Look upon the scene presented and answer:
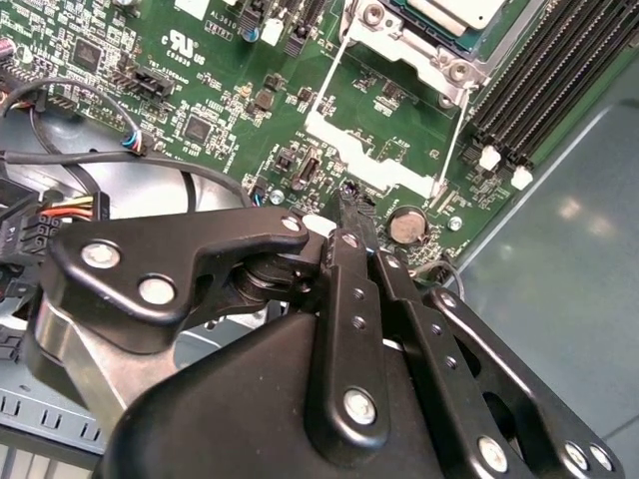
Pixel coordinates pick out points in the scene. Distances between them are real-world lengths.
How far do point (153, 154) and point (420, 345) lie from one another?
16.9cm

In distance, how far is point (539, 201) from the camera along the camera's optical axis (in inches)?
7.79

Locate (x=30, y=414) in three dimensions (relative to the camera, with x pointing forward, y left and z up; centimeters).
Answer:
(18.7, 13.7, -8.5)

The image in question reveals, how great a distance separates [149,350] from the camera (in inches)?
2.69

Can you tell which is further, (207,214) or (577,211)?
(577,211)

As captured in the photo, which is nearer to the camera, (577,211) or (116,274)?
(116,274)

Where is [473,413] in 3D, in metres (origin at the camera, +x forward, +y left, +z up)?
(0.073, -0.029, -0.033)

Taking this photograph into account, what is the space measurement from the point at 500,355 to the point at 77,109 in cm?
21.4

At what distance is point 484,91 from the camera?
0.614ft

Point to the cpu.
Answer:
[454,11]

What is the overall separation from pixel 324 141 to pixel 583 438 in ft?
0.518

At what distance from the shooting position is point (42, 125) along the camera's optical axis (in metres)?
0.198

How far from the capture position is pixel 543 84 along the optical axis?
18.4cm

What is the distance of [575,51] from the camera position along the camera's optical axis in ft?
0.577

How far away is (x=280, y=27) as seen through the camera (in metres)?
0.160

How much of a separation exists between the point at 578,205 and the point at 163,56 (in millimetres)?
201

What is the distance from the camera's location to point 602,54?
6.92 inches

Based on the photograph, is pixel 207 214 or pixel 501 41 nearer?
pixel 207 214
